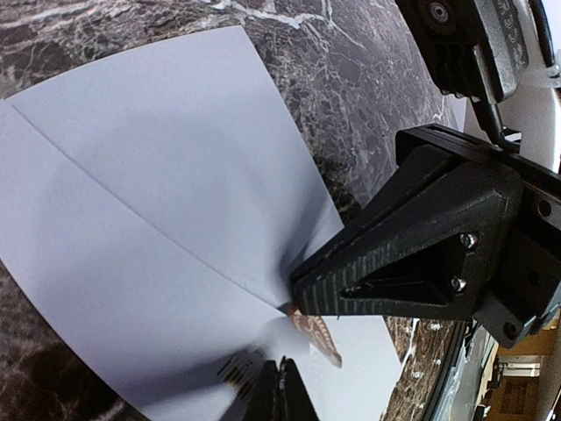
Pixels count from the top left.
Is the surface at (288,346) or the surface at (56,319) the nearer one? -> surface at (56,319)
Depth check: is the surface at (389,192) in front of the surface at (309,57) from the camera's point of view? -> yes
Find the distance between the surface at (400,85) and the camera. Use centimeters. No need to be exact. Leave out the unit. -> 24
Less than 20 cm between the lens and the surface at (398,310)? -> yes
